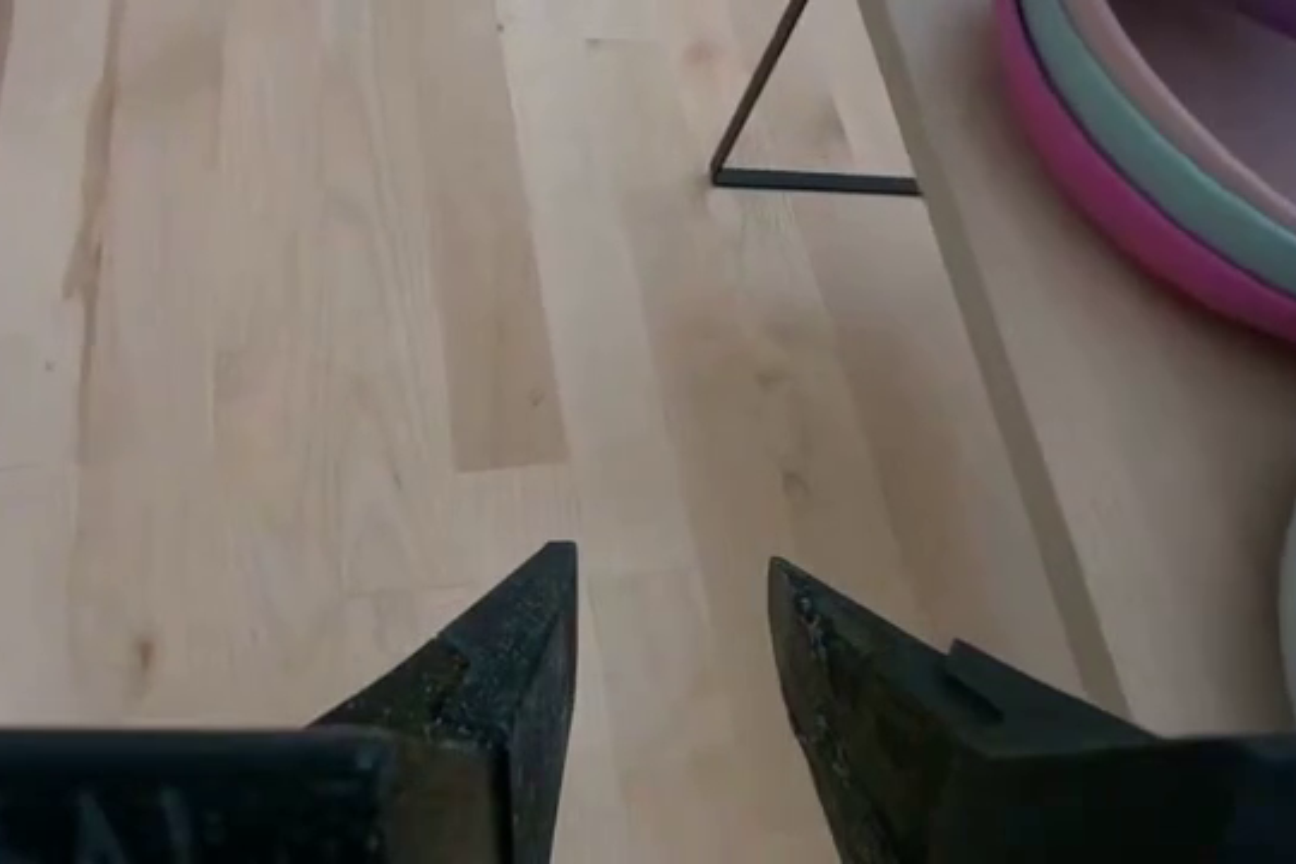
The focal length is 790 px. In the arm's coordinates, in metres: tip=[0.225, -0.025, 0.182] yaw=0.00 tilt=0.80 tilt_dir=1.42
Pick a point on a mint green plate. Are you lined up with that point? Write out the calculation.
Mint green plate: pixel (1210, 212)
Spot straight below the gripper: (534, 710)
Error right in the image ≈ 0.149 m
Error up in the image ≈ 0.103 m
Image right, in the arm's axes = (cos(yaw), sin(yaw)) = (cos(0.00), sin(0.00)) = (1.000, 0.000)
Image up, in the arm's axes = (-sin(yaw), cos(yaw)) = (0.000, 1.000)
Move = error right × image right + error up × image up = 0.149 × (1.000, 0.000) + 0.103 × (0.000, 1.000) = (0.149, 0.103) m
Goal = tip + move = (0.225, -0.025) + (0.149, 0.103) = (0.374, 0.078) m
Length of the move = √(0.149² + 0.103²) = 0.181 m
Lined up (within 0.02 m)? 0.181 ≥ 0.02, so no
